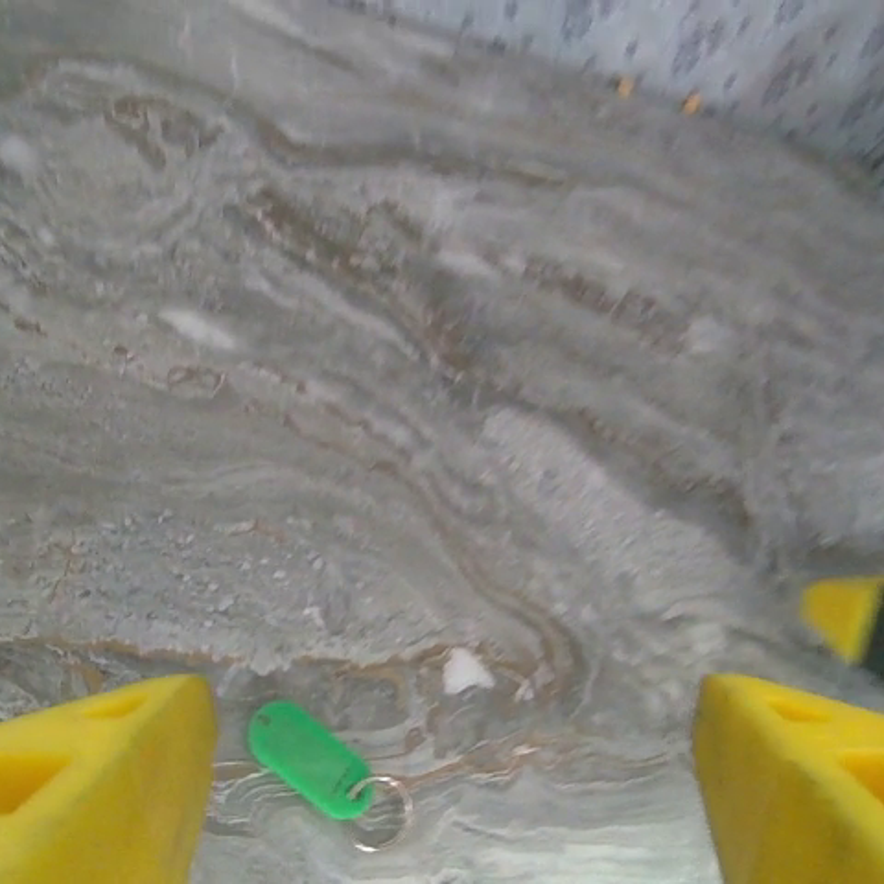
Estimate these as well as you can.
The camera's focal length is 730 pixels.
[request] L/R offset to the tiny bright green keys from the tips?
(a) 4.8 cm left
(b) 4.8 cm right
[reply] (a)
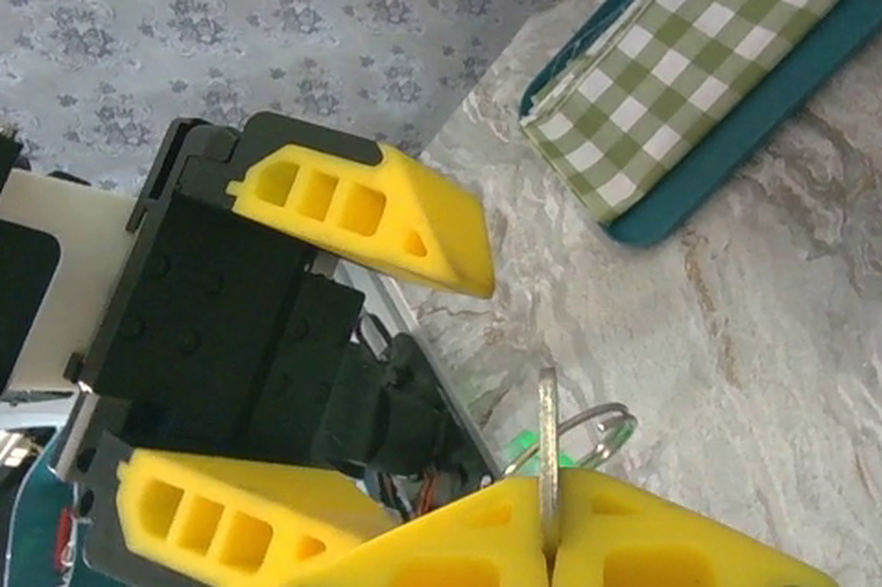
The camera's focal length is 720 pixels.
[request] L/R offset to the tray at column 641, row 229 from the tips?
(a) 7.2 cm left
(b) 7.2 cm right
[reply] (b)
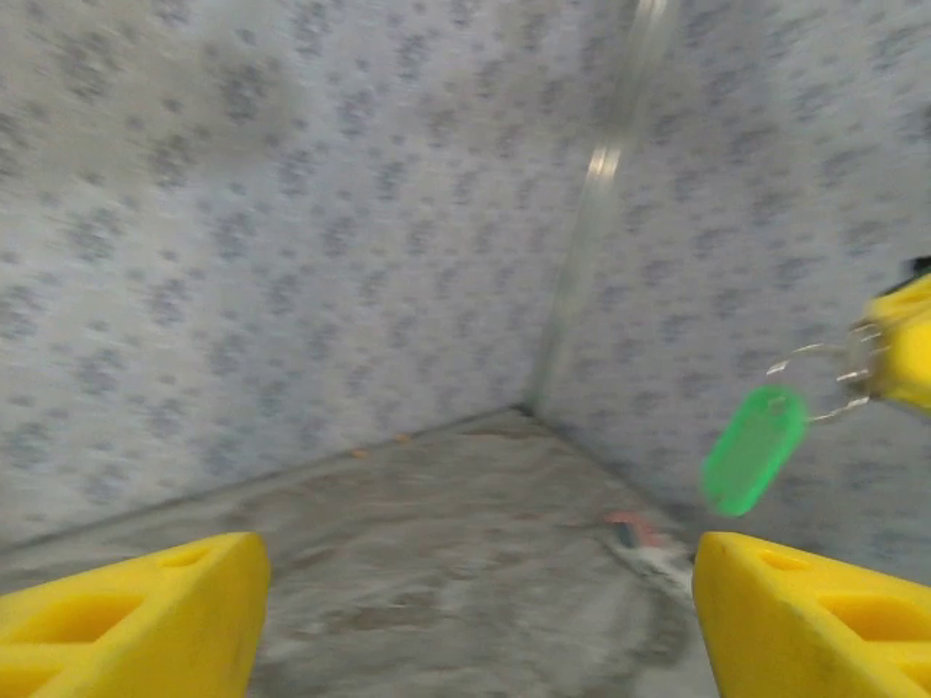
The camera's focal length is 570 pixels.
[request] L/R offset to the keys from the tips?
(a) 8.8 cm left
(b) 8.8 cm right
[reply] (b)
